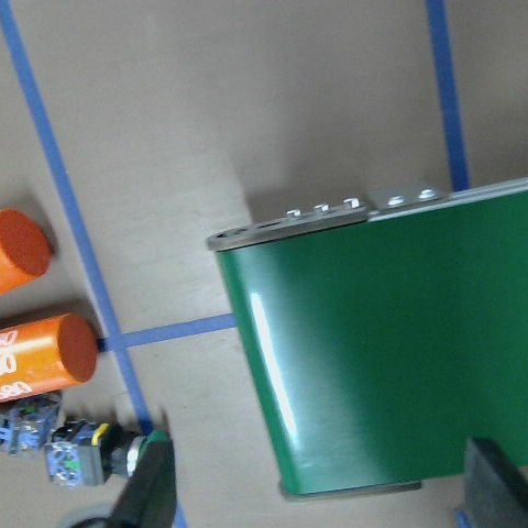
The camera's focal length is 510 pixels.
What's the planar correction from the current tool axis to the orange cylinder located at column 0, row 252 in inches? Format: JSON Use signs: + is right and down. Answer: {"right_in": -6.9, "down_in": -2.0}
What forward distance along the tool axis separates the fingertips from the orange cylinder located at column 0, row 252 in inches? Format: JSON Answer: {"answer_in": 5.4}
